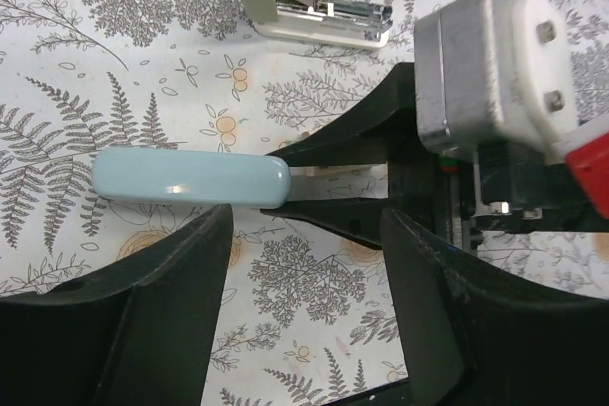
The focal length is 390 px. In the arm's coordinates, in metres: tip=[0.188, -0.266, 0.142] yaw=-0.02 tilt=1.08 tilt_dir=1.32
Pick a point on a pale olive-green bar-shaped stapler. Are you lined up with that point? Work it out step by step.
Pale olive-green bar-shaped stapler: pixel (283, 10)
Going straight down, the gripper lands at: (237, 222)
Offset right in the image ≈ 0.017 m
Offset up in the image ≈ 0.135 m
Image right, in the arm's axes = (cos(yaw), sin(yaw)) = (cos(-0.02), sin(-0.02)) = (1.000, -0.020)
Image up, in the arm's axes = (-sin(yaw), cos(yaw)) = (0.020, 1.000)
Move = offset right × image right + offset up × image up = 0.017 × (1.000, -0.020) + 0.135 × (0.020, 1.000) = (0.020, 0.135) m
Target = tip + move = (0.188, -0.266) + (0.020, 0.135) = (0.208, -0.131) m
Distance to move = √(0.020² + 0.135²) = 0.136 m
Lined up (within 0.02 m)? 0.136 ≥ 0.02, so no
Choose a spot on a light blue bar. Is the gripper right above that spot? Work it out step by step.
Light blue bar: pixel (141, 175)
Going straight down, the gripper lands at: (237, 222)
Offset right in the image ≈ -0.059 m
Offset up in the image ≈ 0.023 m
Image right, in the arm's axes = (cos(yaw), sin(yaw)) = (cos(-0.02), sin(-0.02)) = (1.000, -0.020)
Image up, in the arm's axes = (-sin(yaw), cos(yaw)) = (0.020, 1.000)
Move = offset right × image right + offset up × image up = -0.059 × (1.000, -0.020) + 0.023 × (0.020, 1.000) = (-0.059, 0.024) m
Target = tip + move = (0.188, -0.266) + (-0.059, 0.024) = (0.129, -0.242) m
Distance to move = √((-0.059)² + 0.024²) = 0.064 m
Lined up (within 0.02 m)? 0.064 ≥ 0.02, so no
